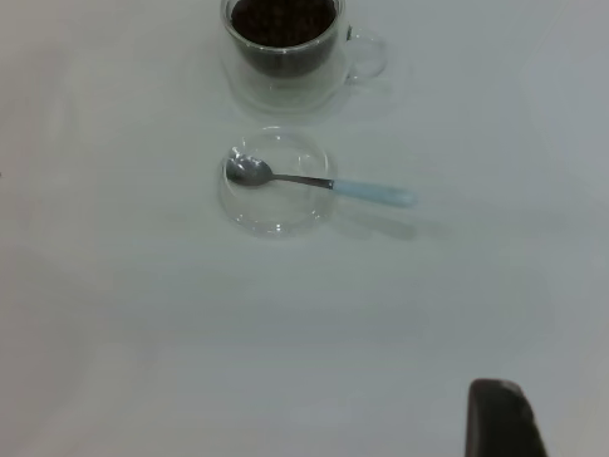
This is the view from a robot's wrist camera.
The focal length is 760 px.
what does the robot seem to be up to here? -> it seems to be working with a cup and a spoon on a table, maybe to serve or stir a drink.
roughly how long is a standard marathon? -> about 42 kilometres
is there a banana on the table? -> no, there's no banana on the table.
How far are the coffee cup near column 289, row 29 and the point at column 26, row 426 from each other? -> 12 inches
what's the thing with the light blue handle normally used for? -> it's a spoon, normally used for stirring or scooping food and drinks.
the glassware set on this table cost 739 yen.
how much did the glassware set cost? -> 739 yen
